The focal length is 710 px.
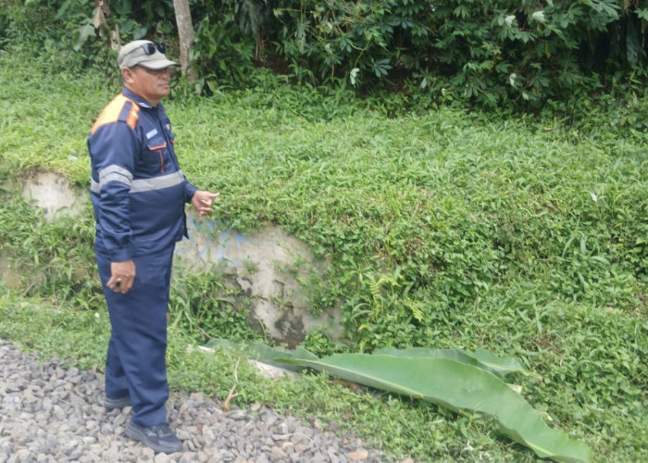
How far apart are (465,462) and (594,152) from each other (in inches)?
133

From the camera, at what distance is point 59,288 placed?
5.54 m

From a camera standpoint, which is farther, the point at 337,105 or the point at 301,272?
the point at 337,105

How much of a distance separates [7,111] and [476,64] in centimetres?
463

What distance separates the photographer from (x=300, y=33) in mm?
7387

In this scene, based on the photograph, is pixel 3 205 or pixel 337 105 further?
pixel 337 105

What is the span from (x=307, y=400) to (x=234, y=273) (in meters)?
1.41

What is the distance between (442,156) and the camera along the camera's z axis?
5734mm

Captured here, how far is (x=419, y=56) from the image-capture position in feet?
24.7

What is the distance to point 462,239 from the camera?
484cm

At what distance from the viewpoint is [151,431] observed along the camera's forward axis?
356 cm

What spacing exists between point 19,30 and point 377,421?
758 cm

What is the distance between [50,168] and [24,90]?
244cm

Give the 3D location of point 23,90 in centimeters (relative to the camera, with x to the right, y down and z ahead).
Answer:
(-330, -155, 776)

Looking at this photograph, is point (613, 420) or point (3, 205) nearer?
point (613, 420)

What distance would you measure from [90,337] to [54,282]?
1.18 m

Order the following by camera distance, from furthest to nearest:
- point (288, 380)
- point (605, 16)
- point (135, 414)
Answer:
point (605, 16) → point (288, 380) → point (135, 414)

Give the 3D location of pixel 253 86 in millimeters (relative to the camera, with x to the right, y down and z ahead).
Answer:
(-780, -1596, 7777)

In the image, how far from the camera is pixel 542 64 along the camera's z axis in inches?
280

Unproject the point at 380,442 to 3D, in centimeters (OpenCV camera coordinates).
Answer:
(30, 112, 375)

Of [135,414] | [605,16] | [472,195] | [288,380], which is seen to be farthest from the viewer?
[605,16]

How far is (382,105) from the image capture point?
7.32 metres

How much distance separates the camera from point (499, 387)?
381cm
